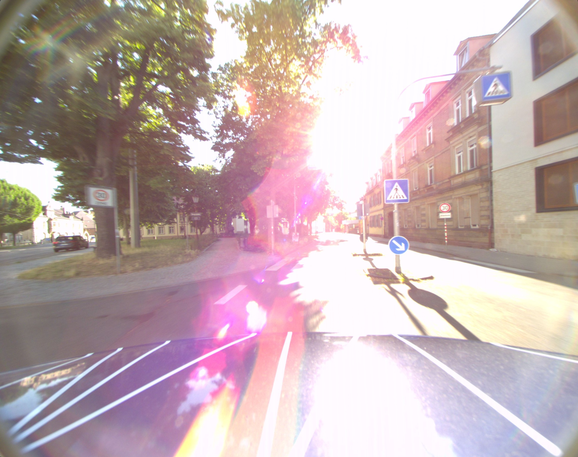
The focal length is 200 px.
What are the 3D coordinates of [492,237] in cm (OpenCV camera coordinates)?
(1153, 39, 1155)

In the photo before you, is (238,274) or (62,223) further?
(62,223)

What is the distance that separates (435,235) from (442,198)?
317 centimetres

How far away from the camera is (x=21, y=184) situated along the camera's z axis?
40.7m

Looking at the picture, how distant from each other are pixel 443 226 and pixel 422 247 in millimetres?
3079

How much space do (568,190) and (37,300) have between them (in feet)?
60.9

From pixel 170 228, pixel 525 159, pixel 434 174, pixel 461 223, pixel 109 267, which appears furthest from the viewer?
pixel 170 228

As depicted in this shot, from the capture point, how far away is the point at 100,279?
6.89 m

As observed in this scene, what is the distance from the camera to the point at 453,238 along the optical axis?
48.5 ft

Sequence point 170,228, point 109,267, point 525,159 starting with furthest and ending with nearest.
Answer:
point 170,228, point 525,159, point 109,267

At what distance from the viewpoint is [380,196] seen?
104ft

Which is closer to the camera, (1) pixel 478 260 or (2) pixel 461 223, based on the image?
(1) pixel 478 260

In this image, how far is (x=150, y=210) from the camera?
752 inches

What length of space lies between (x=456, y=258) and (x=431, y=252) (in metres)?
2.70

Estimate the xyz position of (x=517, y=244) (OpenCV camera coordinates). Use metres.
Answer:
(11.38, 0.67, 10.15)

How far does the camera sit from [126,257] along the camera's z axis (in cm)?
976

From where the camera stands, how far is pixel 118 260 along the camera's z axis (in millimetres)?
8525

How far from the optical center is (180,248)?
1482cm

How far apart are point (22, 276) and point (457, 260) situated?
57.7ft

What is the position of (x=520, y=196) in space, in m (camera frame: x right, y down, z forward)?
(11.25, -1.69, 9.93)

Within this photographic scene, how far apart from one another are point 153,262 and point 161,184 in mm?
3571

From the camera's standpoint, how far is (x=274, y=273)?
319 inches

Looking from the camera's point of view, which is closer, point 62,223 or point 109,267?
point 109,267
